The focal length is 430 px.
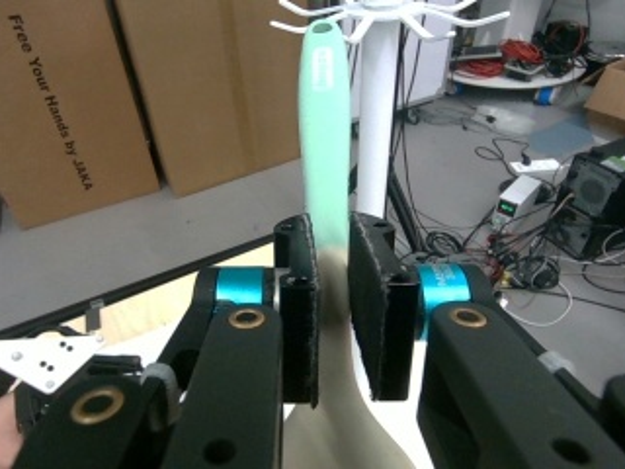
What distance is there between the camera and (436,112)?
240.6cm

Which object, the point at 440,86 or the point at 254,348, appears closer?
the point at 254,348

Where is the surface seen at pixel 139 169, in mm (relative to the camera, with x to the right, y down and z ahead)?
(-761, -289, 1823)

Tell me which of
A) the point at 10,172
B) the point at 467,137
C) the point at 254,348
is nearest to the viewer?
the point at 254,348

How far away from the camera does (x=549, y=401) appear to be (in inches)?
2.03

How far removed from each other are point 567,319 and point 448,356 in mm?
1508

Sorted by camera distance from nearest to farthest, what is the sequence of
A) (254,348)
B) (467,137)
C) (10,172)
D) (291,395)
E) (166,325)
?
(254,348), (291,395), (166,325), (10,172), (467,137)

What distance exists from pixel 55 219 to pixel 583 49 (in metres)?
2.913

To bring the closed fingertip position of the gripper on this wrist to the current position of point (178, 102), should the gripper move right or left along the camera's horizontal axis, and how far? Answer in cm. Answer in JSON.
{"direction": "left", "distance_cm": 53.0}

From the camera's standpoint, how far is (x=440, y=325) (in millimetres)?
68

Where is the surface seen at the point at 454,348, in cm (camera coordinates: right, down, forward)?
(2.0, 1.6, 6.2)

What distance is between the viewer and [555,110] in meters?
2.348

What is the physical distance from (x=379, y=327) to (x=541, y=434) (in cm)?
3.5

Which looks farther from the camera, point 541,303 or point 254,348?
point 541,303

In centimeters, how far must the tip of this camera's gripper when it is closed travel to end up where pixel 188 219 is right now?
172.4

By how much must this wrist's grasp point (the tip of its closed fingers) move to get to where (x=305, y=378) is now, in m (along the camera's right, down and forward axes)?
(-0.003, 0.020, -0.033)

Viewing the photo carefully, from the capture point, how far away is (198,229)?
1.701 m

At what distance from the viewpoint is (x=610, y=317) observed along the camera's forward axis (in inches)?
52.90

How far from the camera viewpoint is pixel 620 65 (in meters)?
2.134

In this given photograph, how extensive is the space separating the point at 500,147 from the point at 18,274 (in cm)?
217.1

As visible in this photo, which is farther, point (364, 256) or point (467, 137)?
point (467, 137)

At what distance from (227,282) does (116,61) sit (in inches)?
69.14

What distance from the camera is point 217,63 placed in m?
1.633

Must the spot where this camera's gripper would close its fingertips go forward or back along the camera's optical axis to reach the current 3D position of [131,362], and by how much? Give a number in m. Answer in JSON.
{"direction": "forward", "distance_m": 0.281}

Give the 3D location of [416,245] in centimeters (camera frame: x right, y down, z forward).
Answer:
(35.2, 3.6, 146.7)

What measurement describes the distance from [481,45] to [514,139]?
2.255 feet

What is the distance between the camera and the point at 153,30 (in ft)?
4.781
